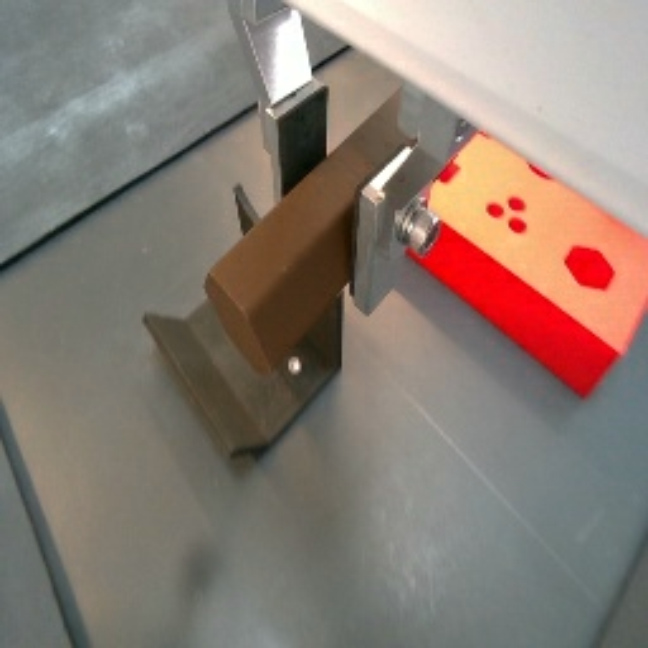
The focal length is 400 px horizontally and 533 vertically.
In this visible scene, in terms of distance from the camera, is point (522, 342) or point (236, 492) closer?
point (236, 492)

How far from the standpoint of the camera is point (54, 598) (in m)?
0.244

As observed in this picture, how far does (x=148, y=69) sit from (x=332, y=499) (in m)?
0.403

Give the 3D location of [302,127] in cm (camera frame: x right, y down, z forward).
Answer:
(-0.5, -5.0, 13.3)

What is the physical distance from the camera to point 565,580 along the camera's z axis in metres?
0.249

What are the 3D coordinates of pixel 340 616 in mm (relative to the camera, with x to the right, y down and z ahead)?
(15, 137, 245)

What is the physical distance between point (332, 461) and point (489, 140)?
0.271m

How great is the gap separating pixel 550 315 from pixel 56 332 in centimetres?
41.3

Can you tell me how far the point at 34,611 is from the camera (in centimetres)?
23.5

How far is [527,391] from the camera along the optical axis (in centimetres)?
31.0

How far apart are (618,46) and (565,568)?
27.7cm

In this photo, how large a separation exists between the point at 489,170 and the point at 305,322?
0.980 ft

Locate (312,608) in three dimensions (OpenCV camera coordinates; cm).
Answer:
(-0.3, 13.5, 24.8)

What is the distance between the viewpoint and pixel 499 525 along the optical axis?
0.870 ft

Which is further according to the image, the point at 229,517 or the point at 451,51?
the point at 229,517

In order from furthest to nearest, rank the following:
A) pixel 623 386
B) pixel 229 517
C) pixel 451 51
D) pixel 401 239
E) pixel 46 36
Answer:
pixel 46 36 > pixel 623 386 > pixel 229 517 > pixel 401 239 > pixel 451 51

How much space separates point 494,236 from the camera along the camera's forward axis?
0.318 meters

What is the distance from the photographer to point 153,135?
44.3cm

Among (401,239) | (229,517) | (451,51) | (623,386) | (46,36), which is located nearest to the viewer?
(451,51)

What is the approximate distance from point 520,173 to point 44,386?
435mm

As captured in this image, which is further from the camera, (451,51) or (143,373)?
(143,373)

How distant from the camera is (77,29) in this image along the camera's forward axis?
0.413m

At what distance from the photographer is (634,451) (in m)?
0.285
